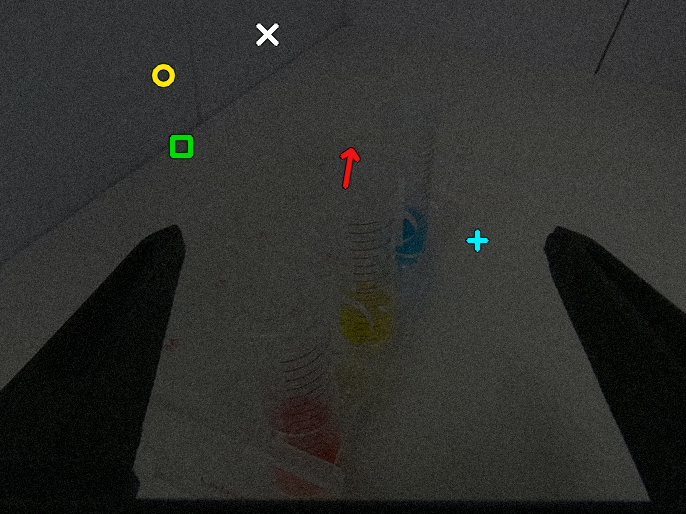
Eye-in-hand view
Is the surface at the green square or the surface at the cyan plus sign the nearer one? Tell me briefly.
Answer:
The closer one is the surface at the cyan plus sign.
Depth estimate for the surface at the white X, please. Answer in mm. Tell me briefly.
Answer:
About 527 millimeters from the camera.
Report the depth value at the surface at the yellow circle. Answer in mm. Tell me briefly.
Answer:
It's about 389 millimeters away.
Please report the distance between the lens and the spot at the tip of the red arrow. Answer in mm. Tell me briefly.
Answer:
Approximately 445 millimeters.
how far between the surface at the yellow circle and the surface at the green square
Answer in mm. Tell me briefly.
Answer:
The distance is about 63 millimeters.
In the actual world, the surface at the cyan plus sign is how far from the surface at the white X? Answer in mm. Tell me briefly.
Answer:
It comes to 353 millimeters.
